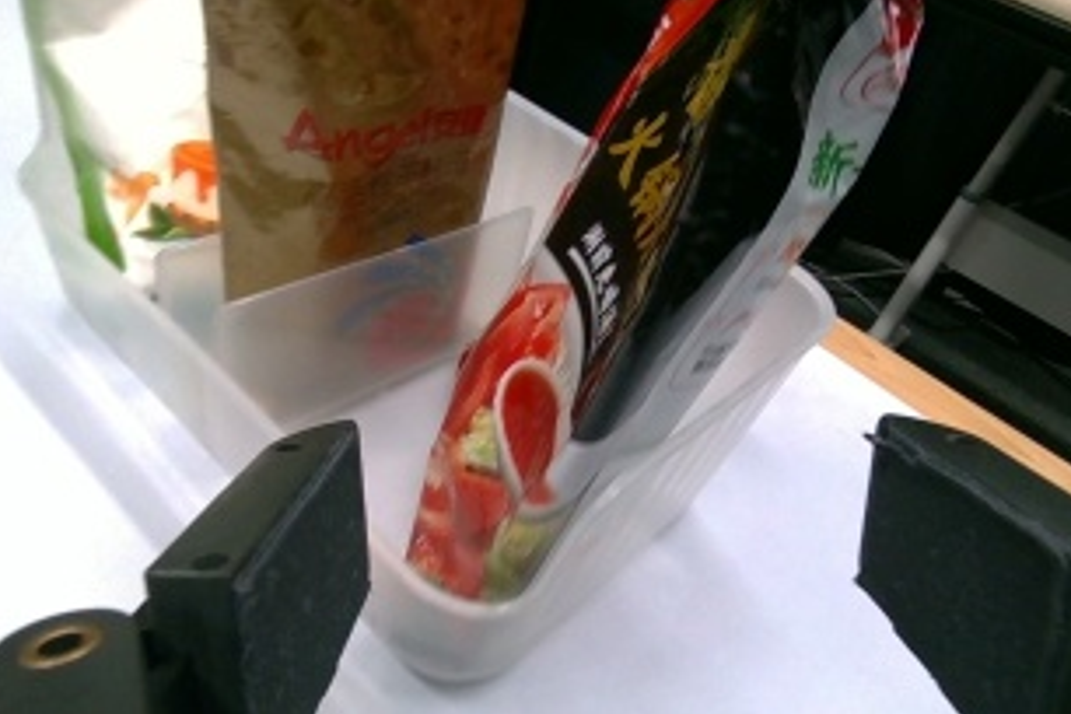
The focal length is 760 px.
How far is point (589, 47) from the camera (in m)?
1.528
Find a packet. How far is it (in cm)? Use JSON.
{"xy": [358, 78], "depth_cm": 19.0}
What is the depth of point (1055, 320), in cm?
147.6
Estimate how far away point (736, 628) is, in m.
0.244
